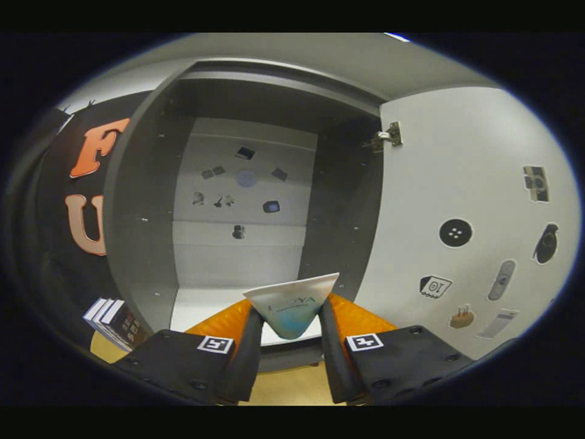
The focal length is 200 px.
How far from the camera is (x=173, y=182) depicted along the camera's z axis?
1.334 ft

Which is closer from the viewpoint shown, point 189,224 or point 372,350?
point 372,350

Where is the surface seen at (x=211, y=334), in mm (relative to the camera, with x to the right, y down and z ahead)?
(-45, 72, 86)

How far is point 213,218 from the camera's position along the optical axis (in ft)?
1.612

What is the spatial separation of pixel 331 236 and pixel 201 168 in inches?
14.87

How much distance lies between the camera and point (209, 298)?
44.7 centimetres

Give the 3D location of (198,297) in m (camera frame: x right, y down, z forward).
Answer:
(-0.244, 0.230, 0.442)

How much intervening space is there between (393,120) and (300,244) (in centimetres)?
44.7

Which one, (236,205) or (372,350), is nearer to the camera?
(372,350)

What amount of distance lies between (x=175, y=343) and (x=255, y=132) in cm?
54.4

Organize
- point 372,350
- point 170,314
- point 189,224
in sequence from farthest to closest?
1. point 189,224
2. point 170,314
3. point 372,350

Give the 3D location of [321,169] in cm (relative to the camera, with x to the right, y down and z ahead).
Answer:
(7.5, -14.8, 50.1)

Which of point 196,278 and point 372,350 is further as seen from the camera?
point 196,278

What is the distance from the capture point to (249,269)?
0.541 meters

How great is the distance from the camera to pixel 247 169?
0.504 meters

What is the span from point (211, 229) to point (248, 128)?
0.323m

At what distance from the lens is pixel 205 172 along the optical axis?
0.468m

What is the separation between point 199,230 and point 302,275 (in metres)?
0.328

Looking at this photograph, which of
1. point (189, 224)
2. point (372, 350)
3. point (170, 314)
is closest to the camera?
point (372, 350)

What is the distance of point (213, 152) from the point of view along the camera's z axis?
1.524 feet

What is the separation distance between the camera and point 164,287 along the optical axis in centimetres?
34.5

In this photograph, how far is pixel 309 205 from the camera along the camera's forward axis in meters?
0.568

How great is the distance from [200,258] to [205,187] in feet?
0.707
